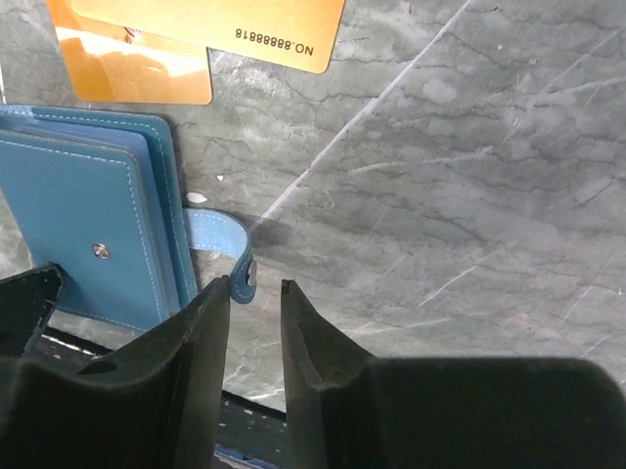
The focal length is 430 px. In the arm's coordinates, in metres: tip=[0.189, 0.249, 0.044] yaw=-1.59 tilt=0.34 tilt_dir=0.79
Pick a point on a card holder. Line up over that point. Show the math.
Card holder: at (83, 166)
Going straight down, the gripper lands at: (276, 229)
Error right in the picture ~ -0.064 m
Error up in the picture ~ 0.035 m
Picture right, in the arm's axes = (cos(yaw), sin(yaw)) = (cos(-1.59), sin(-1.59)) = (-0.019, -1.000)
Picture up, in the arm's axes = (-sin(yaw), cos(yaw)) = (1.000, -0.019)
Move = error right * picture right + error up * picture up = -0.064 * (-0.019, -1.000) + 0.035 * (1.000, -0.019) = (0.036, 0.063) m
Target = tip + move = (0.189, 0.249) + (0.036, 0.063) = (0.225, 0.312) m
Length of the move = sqrt(0.036**2 + 0.063**2) = 0.073 m
Already lined up (within 0.02 m)? 0.073 >= 0.02, so no
